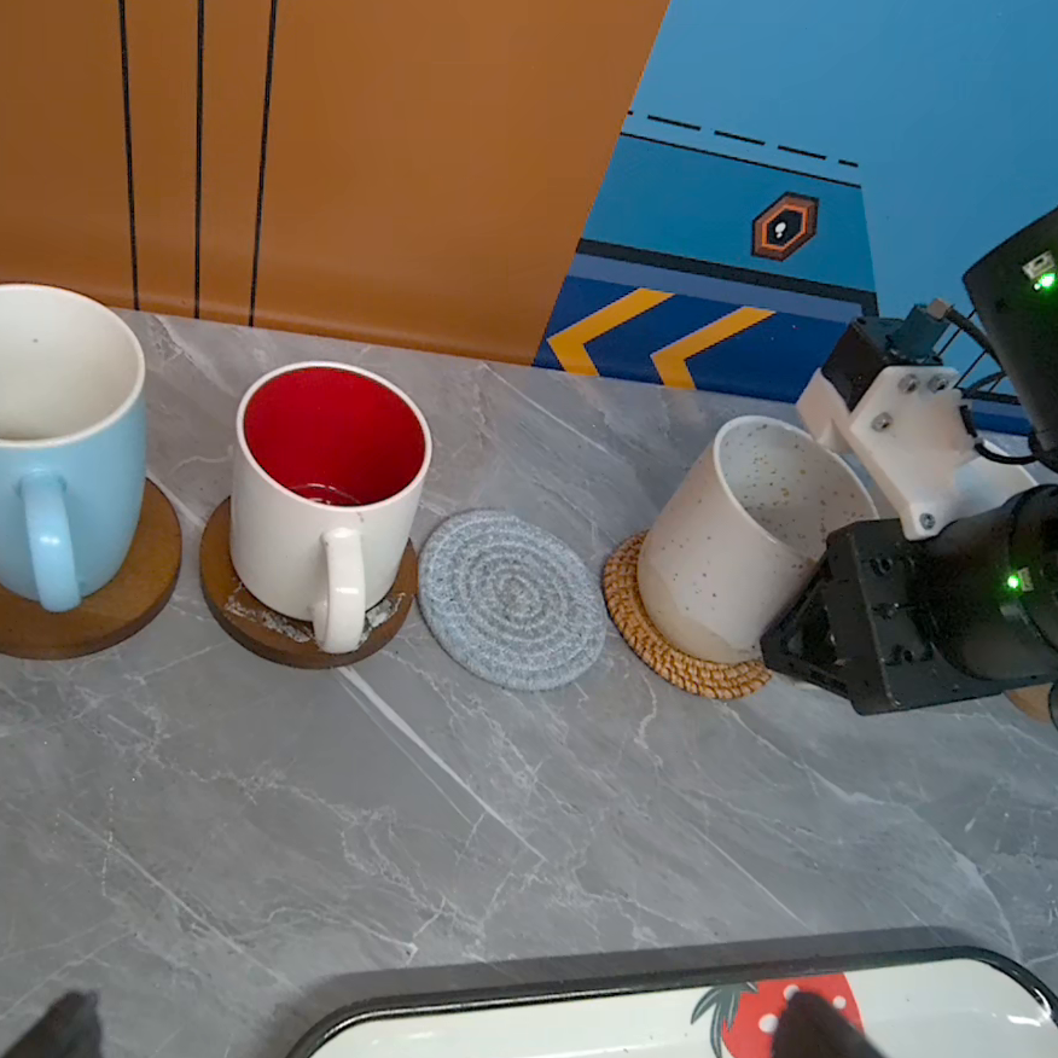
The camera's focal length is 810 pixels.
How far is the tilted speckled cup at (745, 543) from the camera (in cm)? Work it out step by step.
True size ≈ 7.0 cm
Opposite edges: (679, 488), (801, 589)
Size in the image = √((801 − 679)² + (589 − 488)²) = 158 px
Depth = focal length × true size ÷ size in the image = 810 × 7.0 ÷ 158 = 35.9 cm
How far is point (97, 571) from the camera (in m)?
0.349
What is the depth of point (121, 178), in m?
0.467
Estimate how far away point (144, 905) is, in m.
0.309
